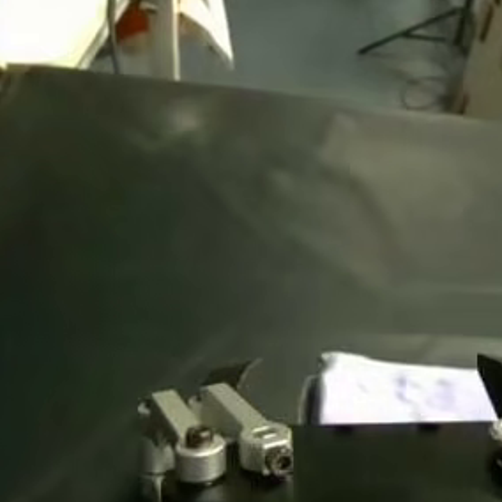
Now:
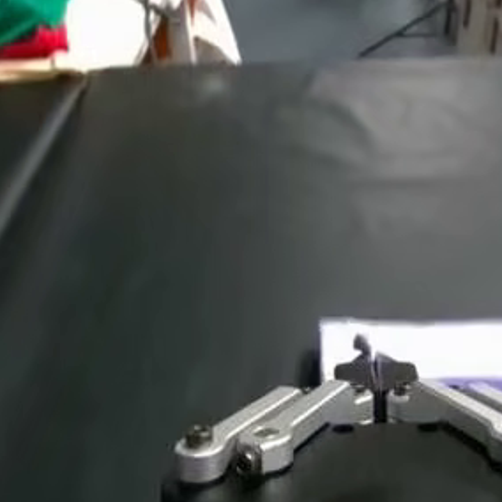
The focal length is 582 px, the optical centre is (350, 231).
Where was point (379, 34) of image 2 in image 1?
[383, 31]
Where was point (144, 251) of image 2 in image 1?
[12, 446]
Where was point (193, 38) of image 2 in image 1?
[178, 16]
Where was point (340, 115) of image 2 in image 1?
[363, 197]
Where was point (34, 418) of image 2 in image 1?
out of view
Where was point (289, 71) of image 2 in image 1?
[295, 110]
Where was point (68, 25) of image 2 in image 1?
out of view
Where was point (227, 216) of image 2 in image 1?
[170, 379]
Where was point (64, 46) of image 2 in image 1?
out of view
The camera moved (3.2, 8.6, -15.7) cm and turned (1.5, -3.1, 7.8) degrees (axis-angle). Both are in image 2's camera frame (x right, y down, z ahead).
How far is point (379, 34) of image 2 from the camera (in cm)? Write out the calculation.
In image 1: (383, 31)
Lens distortion: small
With the camera's turn undone = (383, 31) rotated by (-1.5, 3.1, -7.8) degrees = (388, 42)
Disparity in x = 388 - 379 = 9 px, too small to triangulate
Depth by eye ≈ 260.6 cm
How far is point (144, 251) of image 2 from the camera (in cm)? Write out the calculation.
In image 1: (12, 446)
Lens distortion: small
With the camera's turn undone = (12, 446) rotated by (-1.5, 3.1, -7.8) degrees = (82, 498)
Disparity in y = 498 - 251 = 247 px
Pixels from centre = 498 - 231 = 267 px
Depth = (focal length * move down - pixels from centre * move ahead) / disparity = (582 * 8.6 - 267 * (-15.7)) / 247 = (5005.2 - (-4191.9)) / 247 = 9197.1 / 247 = 37.2 cm
